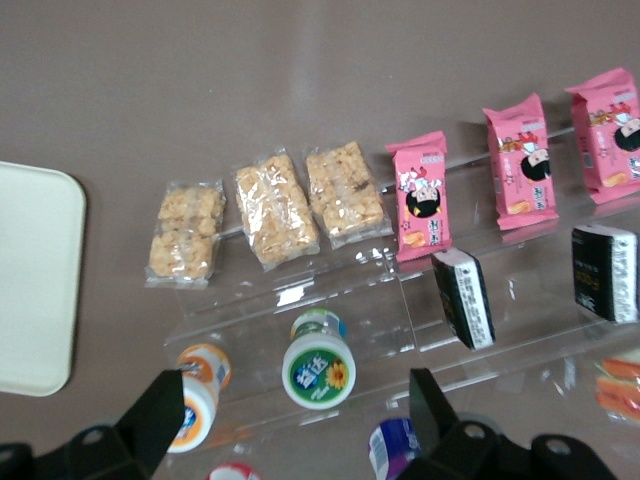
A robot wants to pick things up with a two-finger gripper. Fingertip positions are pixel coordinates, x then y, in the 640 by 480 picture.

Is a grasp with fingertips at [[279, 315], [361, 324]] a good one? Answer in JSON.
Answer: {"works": false, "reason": "slips"}

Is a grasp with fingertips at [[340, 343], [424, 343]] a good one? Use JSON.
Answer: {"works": false, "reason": "finger_hits_object"}

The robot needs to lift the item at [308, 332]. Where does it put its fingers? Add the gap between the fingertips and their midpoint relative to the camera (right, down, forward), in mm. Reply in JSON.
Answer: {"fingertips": [[272, 357], [365, 358]], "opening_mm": 76, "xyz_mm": [-4, 96, 315]}

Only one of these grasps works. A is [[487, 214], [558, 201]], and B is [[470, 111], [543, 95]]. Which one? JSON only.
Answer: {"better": "A", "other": "off_balance"}

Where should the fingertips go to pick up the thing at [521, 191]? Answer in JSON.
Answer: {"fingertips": [[474, 193], [553, 179]]}

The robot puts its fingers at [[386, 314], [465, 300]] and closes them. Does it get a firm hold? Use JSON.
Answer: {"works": false, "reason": "finger_hits_object"}

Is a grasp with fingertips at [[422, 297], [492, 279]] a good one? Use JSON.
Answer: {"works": true}

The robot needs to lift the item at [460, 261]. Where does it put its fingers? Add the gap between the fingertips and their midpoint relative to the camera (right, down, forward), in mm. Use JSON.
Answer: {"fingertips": [[422, 304], [494, 280]], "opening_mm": 66, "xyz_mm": [117, 45, 336]}

